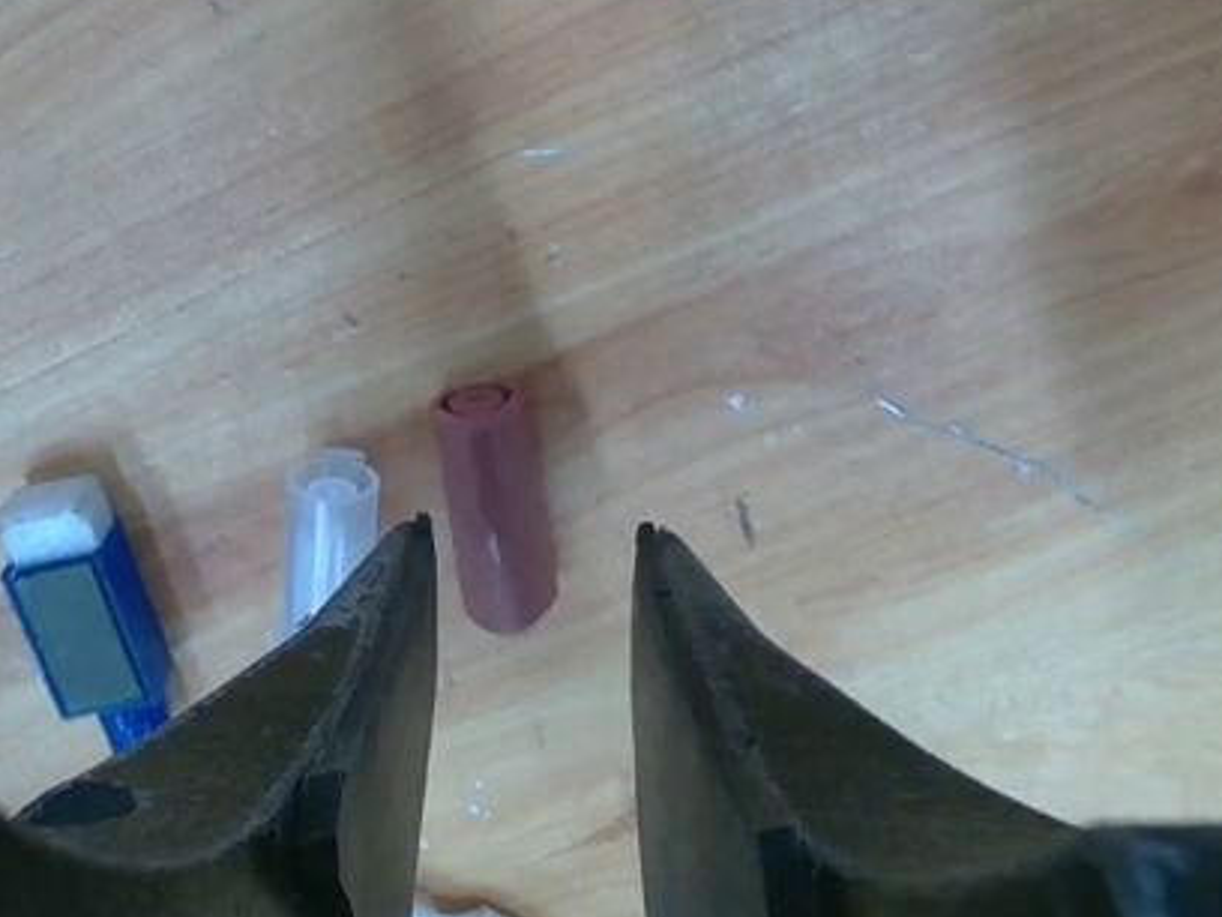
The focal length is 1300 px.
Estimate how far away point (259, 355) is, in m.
0.161
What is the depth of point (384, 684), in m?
0.099
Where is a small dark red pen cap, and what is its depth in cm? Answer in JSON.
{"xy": [483, 421], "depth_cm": 15.8}
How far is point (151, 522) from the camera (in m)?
0.169
